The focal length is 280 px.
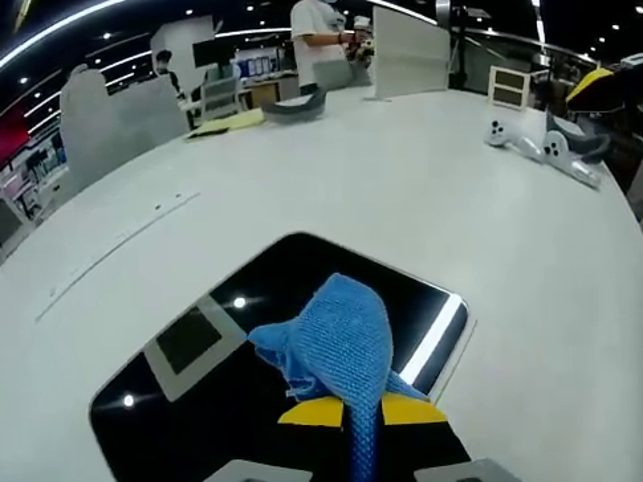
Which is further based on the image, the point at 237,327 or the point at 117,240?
the point at 117,240

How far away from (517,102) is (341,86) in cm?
89.8

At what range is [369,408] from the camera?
0.276 feet

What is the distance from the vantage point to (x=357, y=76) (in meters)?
1.391

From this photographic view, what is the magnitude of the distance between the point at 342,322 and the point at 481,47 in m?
7.143

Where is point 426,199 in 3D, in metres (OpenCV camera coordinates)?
(0.108, -0.046, 0.277)

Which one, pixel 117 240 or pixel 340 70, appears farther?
pixel 340 70

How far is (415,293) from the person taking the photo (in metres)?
0.171

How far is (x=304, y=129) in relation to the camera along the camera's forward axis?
0.580 metres

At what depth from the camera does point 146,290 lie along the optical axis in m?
0.214

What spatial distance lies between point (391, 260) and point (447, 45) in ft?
4.900

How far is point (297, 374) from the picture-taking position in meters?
0.120

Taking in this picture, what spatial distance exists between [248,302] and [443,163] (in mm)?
319

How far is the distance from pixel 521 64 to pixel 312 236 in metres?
7.196

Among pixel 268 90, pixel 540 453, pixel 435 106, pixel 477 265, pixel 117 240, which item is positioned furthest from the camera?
pixel 268 90

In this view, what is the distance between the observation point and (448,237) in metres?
0.221

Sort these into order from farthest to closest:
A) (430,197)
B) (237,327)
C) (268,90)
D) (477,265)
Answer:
1. (268,90)
2. (430,197)
3. (477,265)
4. (237,327)

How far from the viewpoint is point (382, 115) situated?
2.107 ft

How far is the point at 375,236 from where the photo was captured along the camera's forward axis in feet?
0.762

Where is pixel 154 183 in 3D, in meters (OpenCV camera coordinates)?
(-0.316, -0.115, 0.454)

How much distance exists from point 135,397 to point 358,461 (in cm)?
14.4

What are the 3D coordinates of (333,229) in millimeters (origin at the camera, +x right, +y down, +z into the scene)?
(10, -10, 248)
